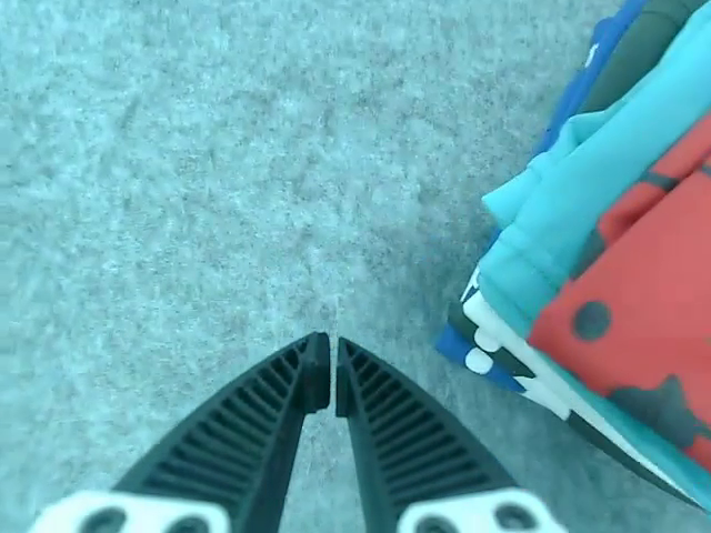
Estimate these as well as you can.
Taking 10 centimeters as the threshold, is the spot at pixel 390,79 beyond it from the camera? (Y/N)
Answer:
Y.
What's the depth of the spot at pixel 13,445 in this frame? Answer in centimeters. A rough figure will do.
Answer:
About 20 centimeters.
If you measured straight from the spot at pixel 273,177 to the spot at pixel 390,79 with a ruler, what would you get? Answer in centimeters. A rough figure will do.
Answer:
About 7 centimeters.
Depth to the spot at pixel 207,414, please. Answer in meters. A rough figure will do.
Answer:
About 0.10 meters.
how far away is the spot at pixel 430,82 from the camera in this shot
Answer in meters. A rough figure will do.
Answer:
About 0.22 meters.
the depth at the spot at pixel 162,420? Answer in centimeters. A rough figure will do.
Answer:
About 20 centimeters.
